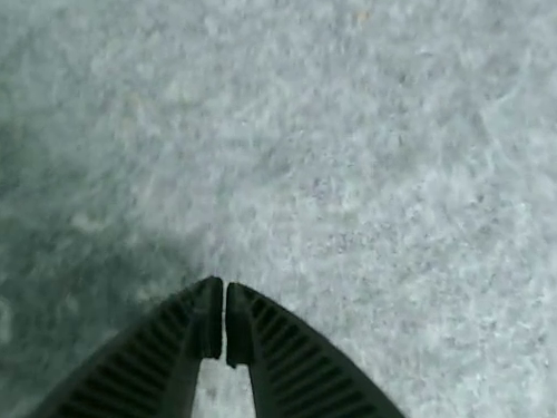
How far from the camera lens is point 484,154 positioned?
0.16m

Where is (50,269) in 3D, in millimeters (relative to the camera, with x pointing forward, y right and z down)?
(146, -67, 18)

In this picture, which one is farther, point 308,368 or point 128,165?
point 128,165

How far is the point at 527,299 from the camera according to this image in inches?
5.99

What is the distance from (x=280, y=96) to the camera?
6.24 inches

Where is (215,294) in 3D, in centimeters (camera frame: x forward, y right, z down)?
(12.0, -1.5, 2.1)

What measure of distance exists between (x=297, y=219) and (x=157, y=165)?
46mm

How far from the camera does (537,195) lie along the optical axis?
0.16 metres

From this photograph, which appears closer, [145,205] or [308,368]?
[308,368]

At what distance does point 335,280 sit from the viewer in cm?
15.1

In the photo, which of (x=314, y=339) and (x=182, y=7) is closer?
(x=314, y=339)

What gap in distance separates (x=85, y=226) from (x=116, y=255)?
1.3 cm

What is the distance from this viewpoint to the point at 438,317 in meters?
0.15

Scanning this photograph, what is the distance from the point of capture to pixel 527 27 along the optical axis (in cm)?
16.4

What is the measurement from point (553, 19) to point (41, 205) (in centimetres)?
17.2

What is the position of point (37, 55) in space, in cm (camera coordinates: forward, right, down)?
(15.9, -7.7, -4.9)

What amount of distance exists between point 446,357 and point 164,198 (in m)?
0.10

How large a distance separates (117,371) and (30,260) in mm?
72

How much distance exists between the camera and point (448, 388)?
0.15m

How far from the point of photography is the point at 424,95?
0.16 metres

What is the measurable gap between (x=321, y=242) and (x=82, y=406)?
85 millimetres
